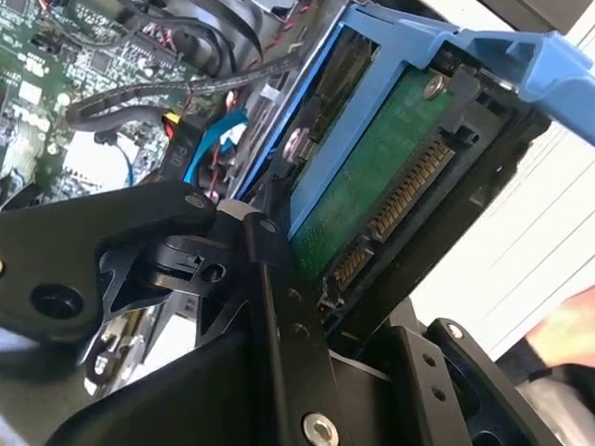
<question>Roughly how far is point (381,105) from point (331,133) in the actual scene? (Unit: inches) A rough figure will do. Format: JSON</question>
<answer>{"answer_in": 1}</answer>
<question>Roughly how far is point (115,420) from the disk at pixel (375,197) in the actual scene? (Unit: inches) A rough figure will do. Format: JSON</question>
<answer>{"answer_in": 3}</answer>
<question>Roughly how far is point (1,410) from point (142,211) in the actual scene? (Unit: inches) A rough figure will do. Format: JSON</question>
<answer>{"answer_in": 2}</answer>
<question>Roughly how far is point (532,133) from point (74,243) in the actual scene? (Unit: inches) A rough figure will do. Format: JSON</question>
<answer>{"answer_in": 3}</answer>
<question>Please report the distance between the lens and the disk at pixel (375,197). (Unit: inches) A rough figure will do. Format: JSON</question>
<answer>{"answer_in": 4}</answer>
<question>camera distance: point (1,410) less than point (331,133)? Format: JSON</question>
<answer>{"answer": true}</answer>
